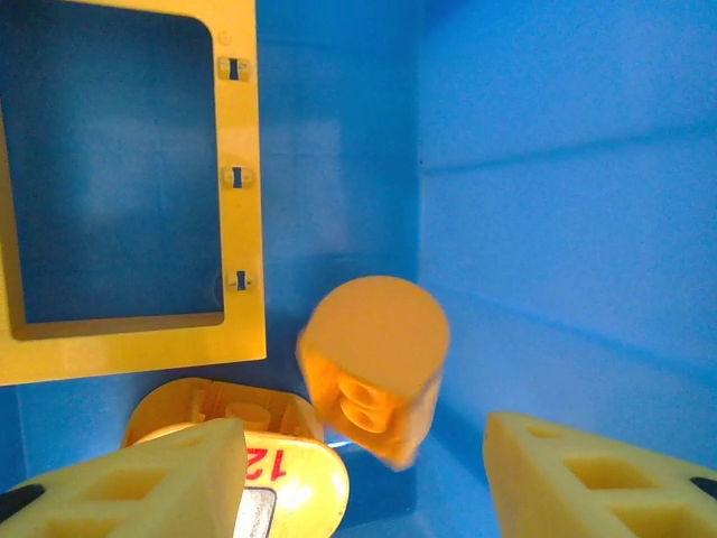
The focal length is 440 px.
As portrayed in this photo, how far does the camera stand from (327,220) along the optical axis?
5.80 inches

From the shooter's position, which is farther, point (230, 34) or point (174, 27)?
point (174, 27)

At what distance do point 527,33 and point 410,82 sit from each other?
5.1 cm

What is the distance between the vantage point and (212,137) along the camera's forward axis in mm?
128

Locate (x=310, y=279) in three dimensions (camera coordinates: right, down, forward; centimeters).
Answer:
(-1.6, 0.3, 14.7)

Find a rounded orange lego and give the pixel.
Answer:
(375, 359)

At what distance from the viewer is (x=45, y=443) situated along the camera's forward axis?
0.127 meters

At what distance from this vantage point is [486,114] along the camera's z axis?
117mm

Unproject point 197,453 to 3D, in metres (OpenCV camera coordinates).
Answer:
(-0.028, 0.031, 0.074)

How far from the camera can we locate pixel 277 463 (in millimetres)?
117

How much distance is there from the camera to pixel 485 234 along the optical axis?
0.401 ft

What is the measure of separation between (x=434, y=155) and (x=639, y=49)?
0.071 metres

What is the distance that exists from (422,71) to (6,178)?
0.401 ft

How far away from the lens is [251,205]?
0.106 m

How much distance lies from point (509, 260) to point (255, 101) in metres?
0.075

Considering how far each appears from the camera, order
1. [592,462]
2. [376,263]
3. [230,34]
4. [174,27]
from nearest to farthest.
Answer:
[592,462]
[230,34]
[174,27]
[376,263]

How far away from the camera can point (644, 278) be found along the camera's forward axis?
0.262ft

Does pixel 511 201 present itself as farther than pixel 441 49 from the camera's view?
No
